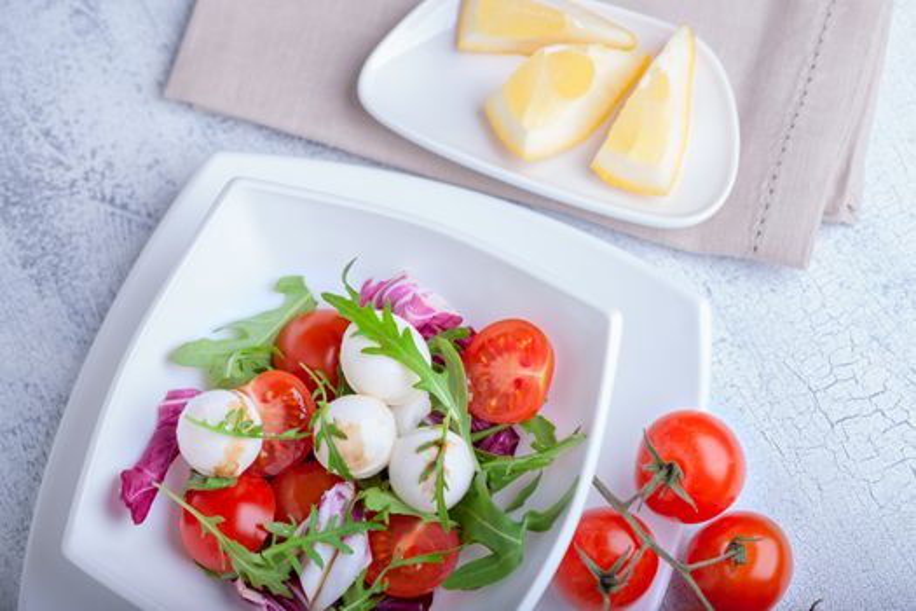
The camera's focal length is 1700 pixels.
### The red tomato at (x=695, y=463) — how wide is it in reality (m)? Leave out the unit.
0.032

### Give an estimate of the overall length of the halved cherry tomato at (x=280, y=419). Give it in m. Leave out the unit.
0.029

### Could you tell me the width of the lemon wedge at (x=653, y=124) (m)? Leave out the unit.
0.023

### The mozzarella ball at (x=379, y=367) — how wide is it in reality (m)? Leave out the unit.
0.023

### What size is the lemon wedge at (x=653, y=124) along its longest edge (m)? Leave out the unit.
0.054

